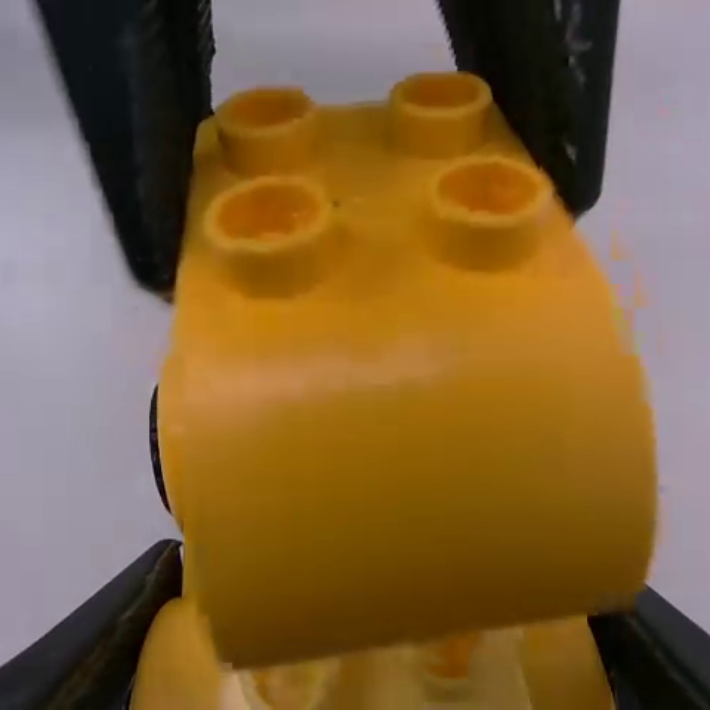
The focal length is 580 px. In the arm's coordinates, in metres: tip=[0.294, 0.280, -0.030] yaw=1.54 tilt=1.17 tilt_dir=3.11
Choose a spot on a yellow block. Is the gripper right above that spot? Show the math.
Yellow block: at (406, 414)
Spot straight below the gripper: (380, 574)
Gap right in the image ≈ 0.001 m
Gap up in the image ≈ -0.013 m, ignoring height (the point only appears above the landing spot because of the viewpoint)
Image right, in the arm's axes = (cos(yaw), sin(yaw)) = (cos(1.54), sin(1.54)) = (0.031, 1.000)
Image up, in the arm's axes = (-sin(yaw), cos(yaw)) = (-1.000, 0.031)
Move = gap right × image right + gap up × image up = 0.001 × (0.031, 1.000) + (-0.013) × (-1.000, 0.031) = (0.013, 0.001) m
Goal = tip + move = (0.294, 0.280) + (0.013, 0.001) = (0.307, 0.281) m
Distance to move = √(0.013² + 0.001²) = 0.013 m
Lined up (within 0.02 m)? 0.013 < 0.02, so yes
